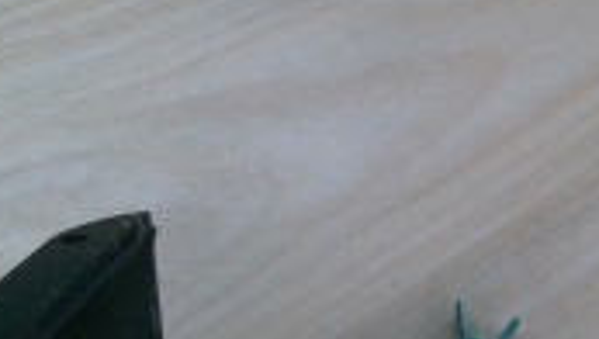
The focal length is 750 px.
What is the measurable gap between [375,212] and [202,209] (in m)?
0.035

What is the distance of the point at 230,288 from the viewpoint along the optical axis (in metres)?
0.147

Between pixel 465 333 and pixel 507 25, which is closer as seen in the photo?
pixel 465 333

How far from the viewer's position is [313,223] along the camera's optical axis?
152mm

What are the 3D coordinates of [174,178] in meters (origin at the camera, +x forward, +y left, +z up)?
(0.155, 0.024, -0.002)

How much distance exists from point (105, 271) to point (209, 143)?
0.074 meters

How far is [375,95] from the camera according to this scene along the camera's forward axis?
164mm

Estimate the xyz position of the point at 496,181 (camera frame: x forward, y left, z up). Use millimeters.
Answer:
(157, -42, -3)

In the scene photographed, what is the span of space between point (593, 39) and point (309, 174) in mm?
74

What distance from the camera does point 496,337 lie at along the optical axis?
144 mm

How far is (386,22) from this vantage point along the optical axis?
0.558ft

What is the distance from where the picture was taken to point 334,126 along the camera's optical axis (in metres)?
0.160

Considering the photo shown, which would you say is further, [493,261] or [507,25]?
[507,25]

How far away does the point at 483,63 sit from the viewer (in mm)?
167

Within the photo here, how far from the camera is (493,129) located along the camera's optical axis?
6.35 inches

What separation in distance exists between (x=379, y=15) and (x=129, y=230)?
0.095 meters

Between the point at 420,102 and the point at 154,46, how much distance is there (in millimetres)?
57

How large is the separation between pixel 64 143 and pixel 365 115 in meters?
0.061

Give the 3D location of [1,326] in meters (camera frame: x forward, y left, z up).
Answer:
(0.073, 0.028, -0.015)

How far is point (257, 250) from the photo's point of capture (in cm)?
15.0
